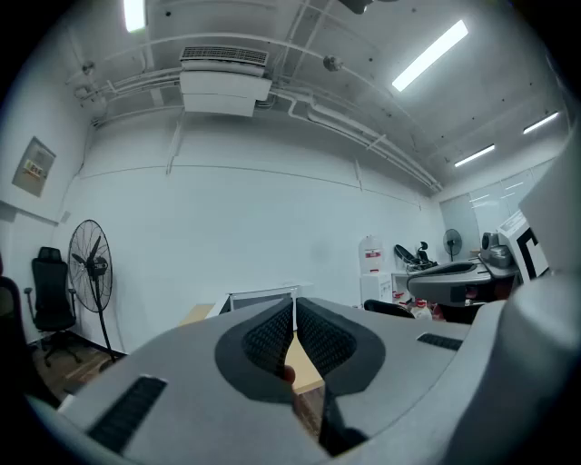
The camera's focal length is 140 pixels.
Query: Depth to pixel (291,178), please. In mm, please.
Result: roughly 1561 millimeters
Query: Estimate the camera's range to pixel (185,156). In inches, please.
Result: roughly 45.2 inches
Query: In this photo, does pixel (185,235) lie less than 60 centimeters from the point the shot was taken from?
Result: nope
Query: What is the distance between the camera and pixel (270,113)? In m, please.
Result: roughly 1.633 meters
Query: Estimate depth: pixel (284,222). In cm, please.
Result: roughly 141.9 centimeters
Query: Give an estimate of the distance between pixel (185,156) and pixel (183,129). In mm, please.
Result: roughly 473 millimeters
